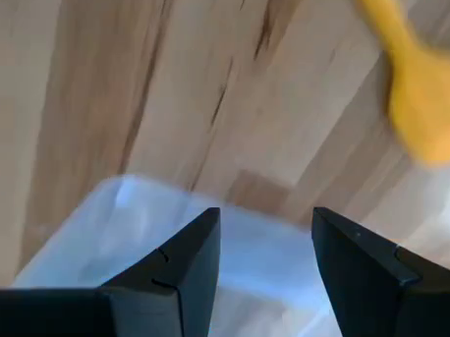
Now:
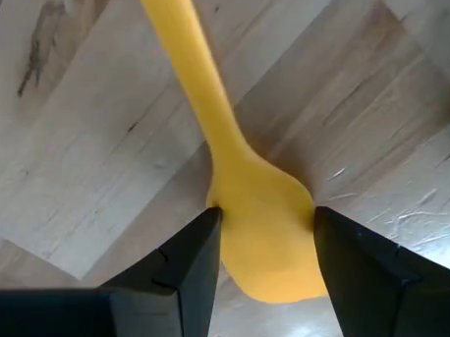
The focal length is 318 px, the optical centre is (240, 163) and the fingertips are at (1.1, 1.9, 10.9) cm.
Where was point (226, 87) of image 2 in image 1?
out of view
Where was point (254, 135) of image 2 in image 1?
[421, 32]
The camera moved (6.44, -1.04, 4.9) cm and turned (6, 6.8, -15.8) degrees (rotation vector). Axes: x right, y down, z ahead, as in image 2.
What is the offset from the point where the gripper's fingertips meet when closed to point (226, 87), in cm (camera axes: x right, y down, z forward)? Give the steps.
In image 1: out of view, so can't triangulate
Depth ≈ 9.0 cm
Right of the camera = (x − centre x) × depth ÷ focal length = (226 − 240) × 9.0 ÷ 318 = -0.4 cm
Down from the camera = (y − centre y) × depth ÷ focal length = (87 − 163) × 9.0 ÷ 318 = -2.2 cm
From the fingertips = (right, down, depth) − fingertips = (-0.4, -2.2, 9.0) − (1.1, 1.9, 10.9) = (-1.5, -4.1, -1.9) cm
If I closed now, would that point be between the fingertips? no
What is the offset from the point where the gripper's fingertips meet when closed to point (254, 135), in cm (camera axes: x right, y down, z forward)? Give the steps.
In image 1: (421, 32)
Lens distortion: small
With the camera's turn undone = (421, 32) rotated by (-6, -6.8, 15.8) degrees = (392, 120)
Disparity in x = 392 − 254 = 138 px
Pixels from centre = 392 − 240 = 152 px
Depth = (focal length × move right − pixels from centre × move ahead) ÷ disparity = (318 × 6.44 − 152 × 4.9) ÷ 138 = (2047.92 − 744.8) ÷ 138 = 1303.12 ÷ 138 = 9.4 cm
Right of the camera = (x − centre x) × depth ÷ focal length = (254 − 240) × 9.4 ÷ 318 = 0.4 cm
Down from the camera = (y − centre y) × depth ÷ focal length = (135 − 163) × 9.4 ÷ 318 = -0.8 cm
From the fingertips = (right, down, depth) − fingertips = (0.4, -0.8, 9.4) − (1.1, 1.9, 10.9) = (-0.7, -2.7, -1.5) cm
If I closed now, would that point be between the fingertips? no
